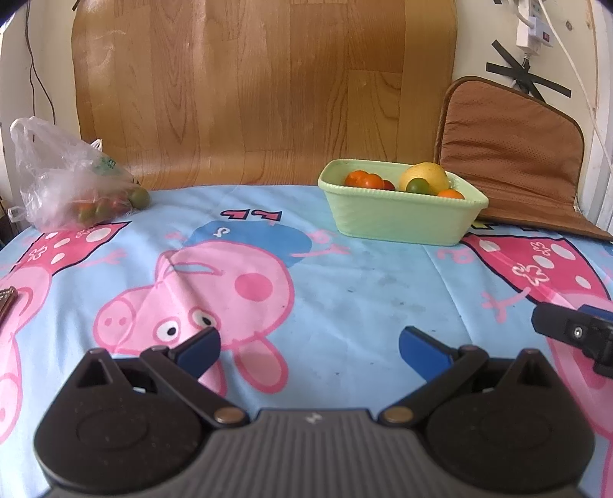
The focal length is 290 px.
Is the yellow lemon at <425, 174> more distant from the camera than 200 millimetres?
yep
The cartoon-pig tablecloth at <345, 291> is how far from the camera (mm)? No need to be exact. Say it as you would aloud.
two hundred eight millimetres
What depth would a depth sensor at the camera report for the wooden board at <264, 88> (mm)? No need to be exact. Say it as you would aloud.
four hundred millimetres
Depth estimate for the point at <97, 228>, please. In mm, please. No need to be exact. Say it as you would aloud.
three hundred eight millimetres
